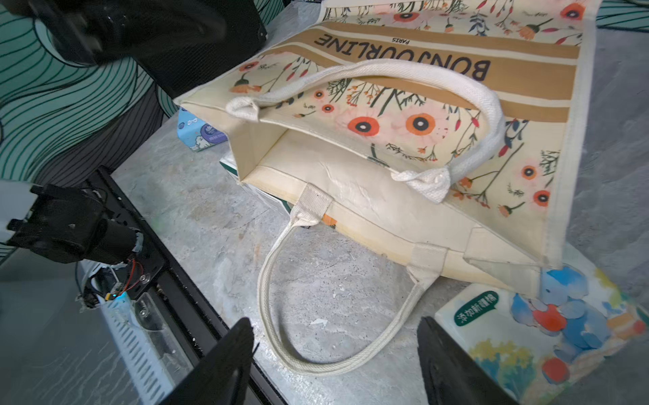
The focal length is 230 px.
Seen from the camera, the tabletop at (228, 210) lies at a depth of 41.1cm.
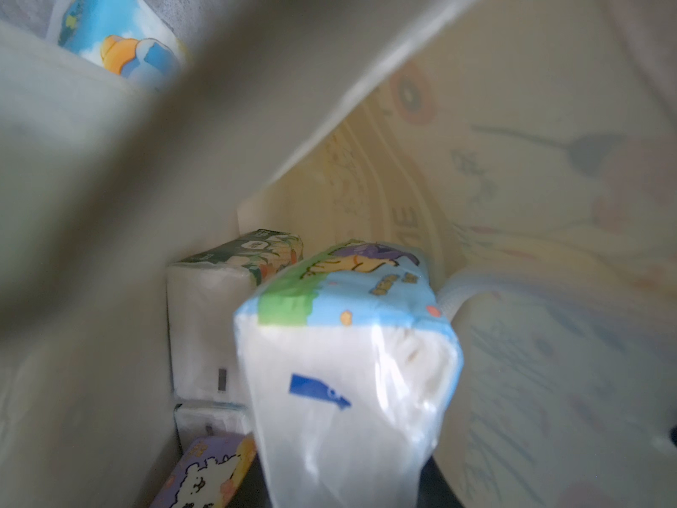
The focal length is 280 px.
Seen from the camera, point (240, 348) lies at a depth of 5.6cm.
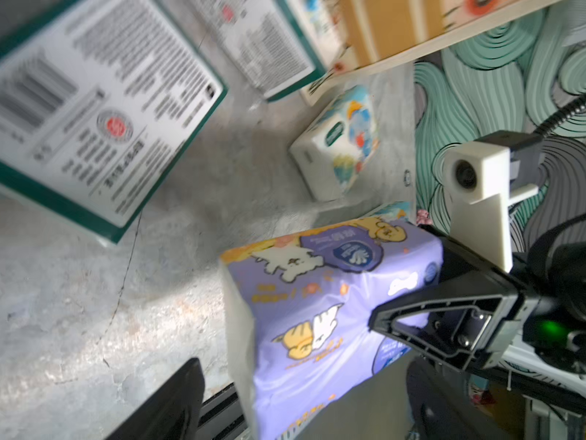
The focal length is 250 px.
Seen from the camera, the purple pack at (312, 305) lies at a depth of 11.7cm.
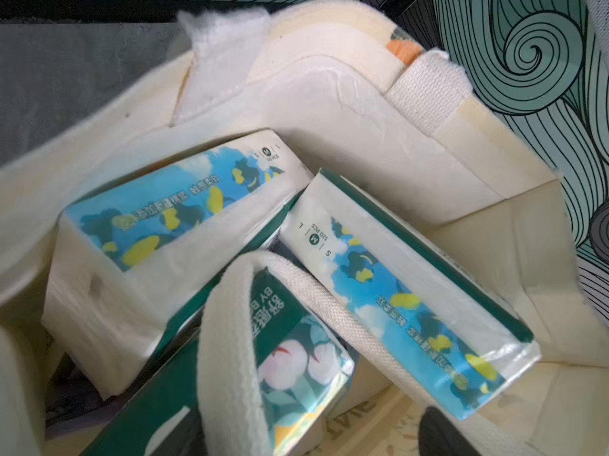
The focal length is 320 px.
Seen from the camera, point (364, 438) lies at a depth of 24.4cm.
